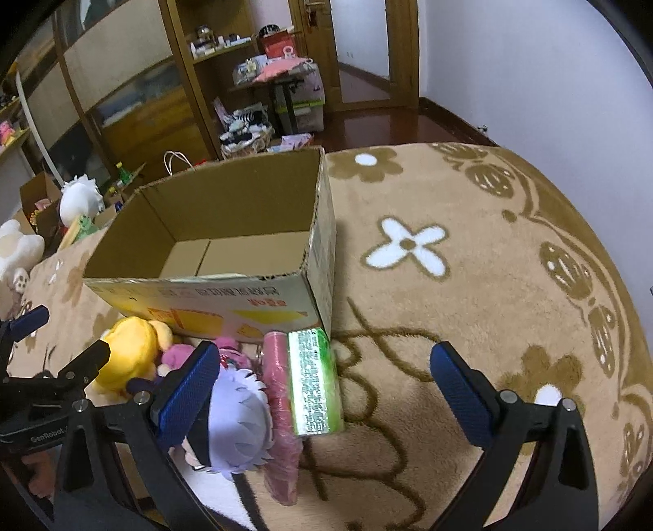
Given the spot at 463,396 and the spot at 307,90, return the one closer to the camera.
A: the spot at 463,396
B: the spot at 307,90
A

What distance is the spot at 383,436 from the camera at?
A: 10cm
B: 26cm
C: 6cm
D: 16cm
D

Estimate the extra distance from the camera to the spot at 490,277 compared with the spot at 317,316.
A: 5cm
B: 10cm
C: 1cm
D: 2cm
A

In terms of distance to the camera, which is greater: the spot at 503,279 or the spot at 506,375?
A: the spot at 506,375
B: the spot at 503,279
B

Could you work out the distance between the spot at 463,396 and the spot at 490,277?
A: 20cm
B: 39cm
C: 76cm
A

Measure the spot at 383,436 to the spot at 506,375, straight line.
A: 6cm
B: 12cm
B

